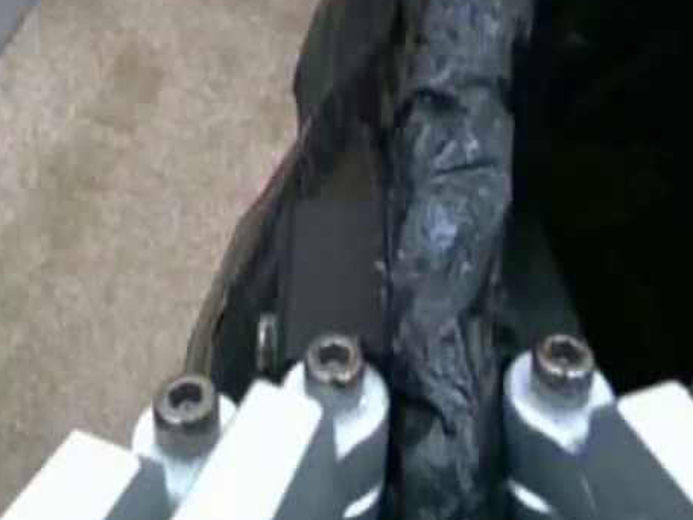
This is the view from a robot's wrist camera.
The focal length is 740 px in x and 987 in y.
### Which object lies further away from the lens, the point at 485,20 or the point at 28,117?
The point at 28,117 is farther.

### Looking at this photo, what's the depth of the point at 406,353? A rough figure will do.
Somewhere near 97 mm.

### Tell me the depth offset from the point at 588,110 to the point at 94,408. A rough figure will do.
It's 254 mm farther away.

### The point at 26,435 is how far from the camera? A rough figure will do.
Depth: 444 mm.

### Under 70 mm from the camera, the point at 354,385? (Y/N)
N

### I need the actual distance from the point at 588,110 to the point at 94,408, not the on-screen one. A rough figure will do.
About 355 mm, straight-line.

